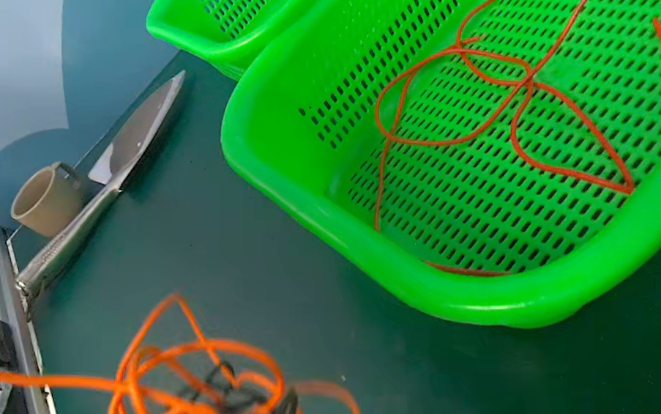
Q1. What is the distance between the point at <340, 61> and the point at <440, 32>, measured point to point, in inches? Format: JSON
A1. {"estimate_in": 3.8}

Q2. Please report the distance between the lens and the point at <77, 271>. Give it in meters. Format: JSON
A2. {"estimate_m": 0.513}

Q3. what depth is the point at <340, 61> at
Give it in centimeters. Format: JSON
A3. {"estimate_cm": 38.7}

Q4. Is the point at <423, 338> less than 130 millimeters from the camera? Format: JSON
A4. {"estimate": false}

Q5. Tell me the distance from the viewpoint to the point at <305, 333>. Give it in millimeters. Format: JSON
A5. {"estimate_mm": 332}

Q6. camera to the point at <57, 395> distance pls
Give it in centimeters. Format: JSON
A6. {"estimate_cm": 41.2}

